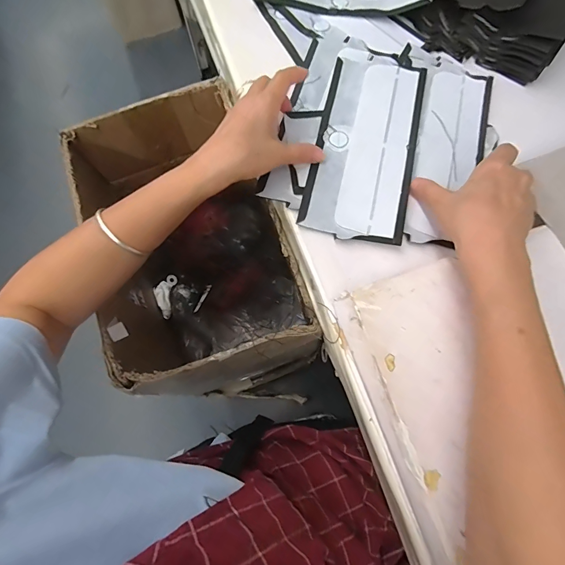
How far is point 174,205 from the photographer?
32.6cm

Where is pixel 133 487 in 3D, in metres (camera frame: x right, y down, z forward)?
(-0.109, 0.149, 0.258)

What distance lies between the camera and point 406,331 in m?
0.313

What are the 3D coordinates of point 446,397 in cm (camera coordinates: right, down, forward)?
(13.6, 9.6, 29.3)

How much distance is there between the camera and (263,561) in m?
0.248

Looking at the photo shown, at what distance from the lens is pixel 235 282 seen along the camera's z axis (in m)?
0.567

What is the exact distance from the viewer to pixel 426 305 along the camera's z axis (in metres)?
0.318

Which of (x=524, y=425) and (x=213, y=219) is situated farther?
(x=213, y=219)

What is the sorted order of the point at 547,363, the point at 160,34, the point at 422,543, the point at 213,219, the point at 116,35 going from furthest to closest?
the point at 116,35
the point at 160,34
the point at 213,219
the point at 422,543
the point at 547,363

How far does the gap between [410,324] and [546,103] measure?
12.94 inches

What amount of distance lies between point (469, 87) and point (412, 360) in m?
0.337

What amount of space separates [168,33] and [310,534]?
1.652 m

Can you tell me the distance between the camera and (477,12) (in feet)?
1.326

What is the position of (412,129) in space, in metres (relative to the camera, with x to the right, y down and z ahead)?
(0.145, -0.171, 0.394)

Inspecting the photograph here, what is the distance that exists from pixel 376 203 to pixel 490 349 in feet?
0.615

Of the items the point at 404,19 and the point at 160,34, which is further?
the point at 160,34

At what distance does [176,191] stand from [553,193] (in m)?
0.377

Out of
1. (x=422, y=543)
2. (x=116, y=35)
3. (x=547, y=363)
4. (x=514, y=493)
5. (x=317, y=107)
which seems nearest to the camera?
(x=514, y=493)

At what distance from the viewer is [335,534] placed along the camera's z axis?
1.326ft

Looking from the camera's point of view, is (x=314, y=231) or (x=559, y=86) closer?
(x=314, y=231)

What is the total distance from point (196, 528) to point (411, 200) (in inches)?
13.68

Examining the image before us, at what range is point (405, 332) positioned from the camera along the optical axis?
0.313 metres

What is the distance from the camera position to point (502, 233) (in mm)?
269
